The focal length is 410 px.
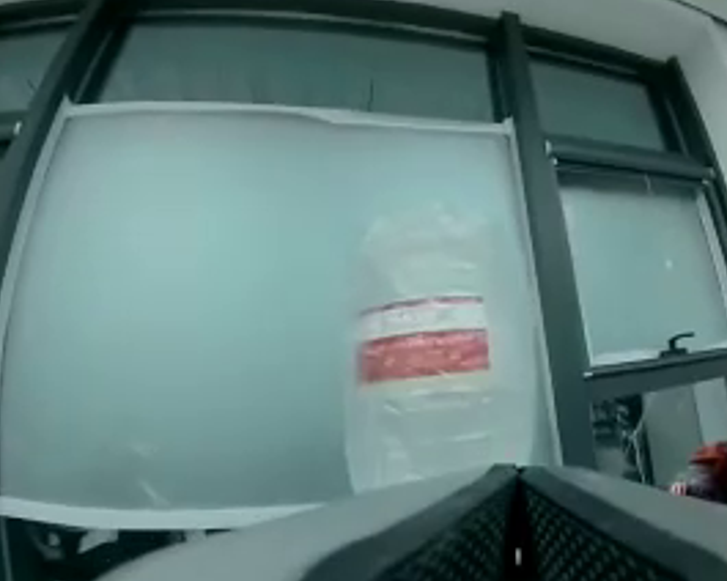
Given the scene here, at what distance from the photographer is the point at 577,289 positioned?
1.12 metres

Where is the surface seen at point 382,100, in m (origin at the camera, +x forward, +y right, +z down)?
(1.508, 0.044, -0.720)

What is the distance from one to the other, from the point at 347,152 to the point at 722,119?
1583 mm

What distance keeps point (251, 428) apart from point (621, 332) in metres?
1.15

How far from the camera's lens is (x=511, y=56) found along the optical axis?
1388 mm

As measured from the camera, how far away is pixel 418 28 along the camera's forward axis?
1.56 m

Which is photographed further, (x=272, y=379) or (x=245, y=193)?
(x=245, y=193)

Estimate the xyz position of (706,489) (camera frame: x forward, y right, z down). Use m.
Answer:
(1.116, 1.222, 0.801)

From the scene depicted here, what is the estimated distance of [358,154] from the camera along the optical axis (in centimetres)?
133.7

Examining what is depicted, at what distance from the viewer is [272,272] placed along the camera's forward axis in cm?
121.7

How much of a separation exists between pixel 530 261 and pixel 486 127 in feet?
1.79

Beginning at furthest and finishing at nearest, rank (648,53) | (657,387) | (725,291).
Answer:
(648,53)
(725,291)
(657,387)

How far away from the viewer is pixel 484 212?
1.29 metres

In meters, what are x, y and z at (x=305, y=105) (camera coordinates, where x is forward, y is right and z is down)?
(1.486, -0.234, -0.666)

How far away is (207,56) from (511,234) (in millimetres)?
1364

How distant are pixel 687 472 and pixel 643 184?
1202 millimetres

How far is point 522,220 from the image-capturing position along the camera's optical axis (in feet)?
4.14

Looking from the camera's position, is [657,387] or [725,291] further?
[725,291]

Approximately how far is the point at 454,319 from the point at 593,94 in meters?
1.68

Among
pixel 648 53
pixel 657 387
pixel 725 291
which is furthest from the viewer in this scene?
pixel 648 53

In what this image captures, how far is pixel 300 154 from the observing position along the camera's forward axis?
1.33 m

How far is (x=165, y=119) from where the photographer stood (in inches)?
53.49

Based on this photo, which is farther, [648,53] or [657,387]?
[648,53]
